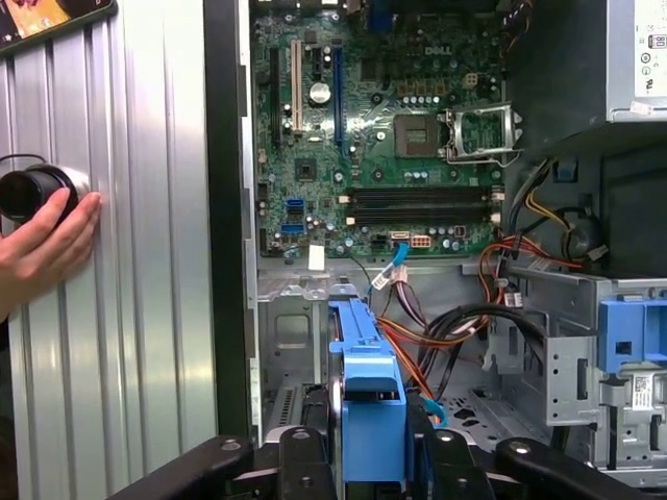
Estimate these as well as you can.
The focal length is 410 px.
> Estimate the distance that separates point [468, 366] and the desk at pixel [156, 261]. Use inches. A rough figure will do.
14 in
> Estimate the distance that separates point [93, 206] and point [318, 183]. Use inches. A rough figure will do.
9 in
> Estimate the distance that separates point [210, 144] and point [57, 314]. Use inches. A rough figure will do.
12 in
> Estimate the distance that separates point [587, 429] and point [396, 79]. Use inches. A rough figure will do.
13 in
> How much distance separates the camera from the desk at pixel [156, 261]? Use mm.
424 mm
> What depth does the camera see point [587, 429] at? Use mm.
284 mm
